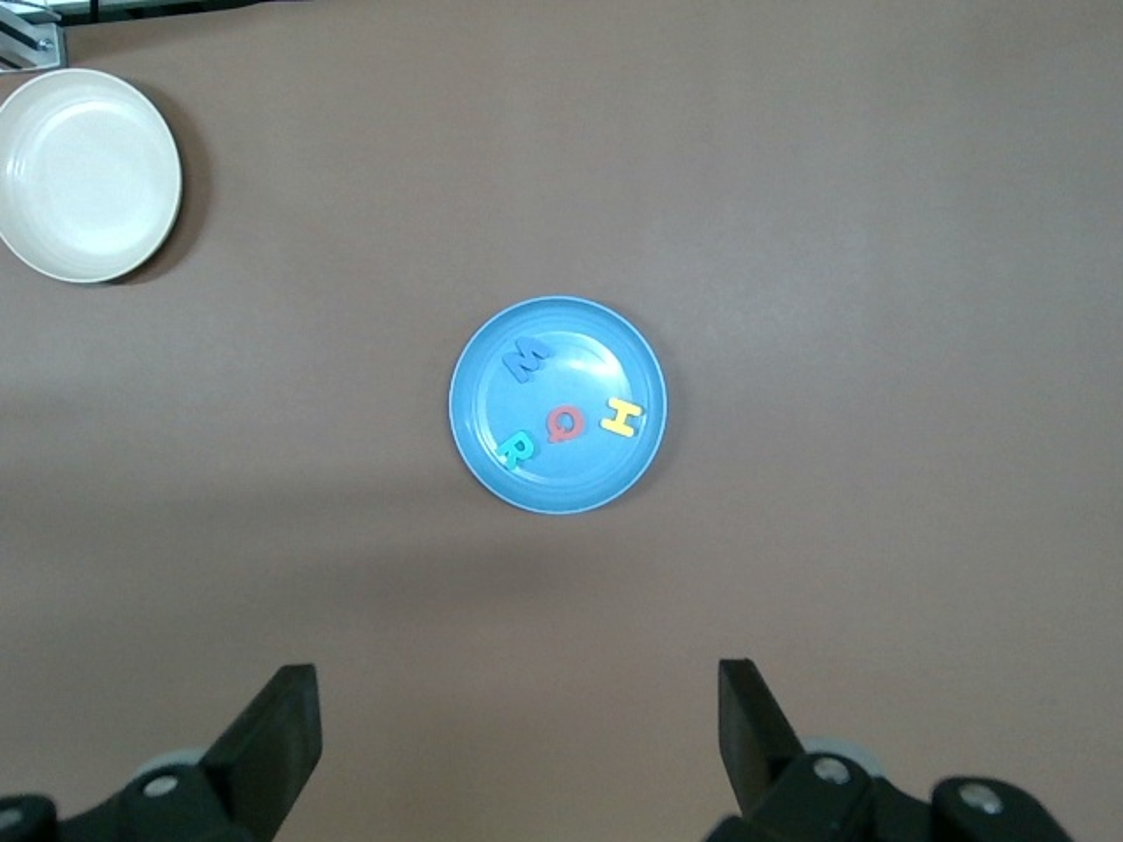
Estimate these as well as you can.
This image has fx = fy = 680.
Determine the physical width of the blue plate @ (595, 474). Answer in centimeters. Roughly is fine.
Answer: roughly 20 centimeters
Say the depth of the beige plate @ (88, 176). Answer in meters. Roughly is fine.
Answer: roughly 0.66 meters
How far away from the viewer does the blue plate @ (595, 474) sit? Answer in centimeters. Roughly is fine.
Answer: roughly 63 centimeters
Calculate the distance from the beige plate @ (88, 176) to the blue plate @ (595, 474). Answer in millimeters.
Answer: roughly 574 millimeters
